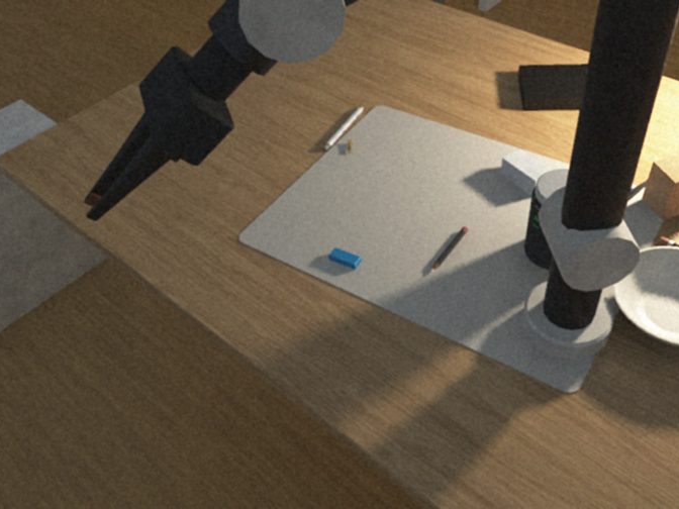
Question: How far off is pixel (123, 452) from whoever took this picture? Tell me briefly.
Answer: Looking through the camera, pixel (123, 452) is about 1.660 metres away.

Question: Can you tell me which is farther away, the pencil located at (342, 129) or pixel (552, 279)? Use a full sentence.
Answer: Comparing how far the pencil located at (342, 129) and pixel (552, 279) are from the camera, the farther is the pencil located at (342, 129).

Question: Which lies at the greater depth: pixel (653, 126) or pixel (614, 236)? Use a full sentence.
Answer: Given pixel (653, 126) and pixel (614, 236), the farther one from the lens is pixel (653, 126).

Question: What's the distance to pixel (398, 182) from the camera position? Use a full sentence.
Answer: Seen from the camera, pixel (398, 182) lies at a depth of 1.140 metres.

Question: Give me the depth of pixel (567, 68). Tell me briefly.
Answer: Pixel (567, 68) sits 1.290 metres from the camera.

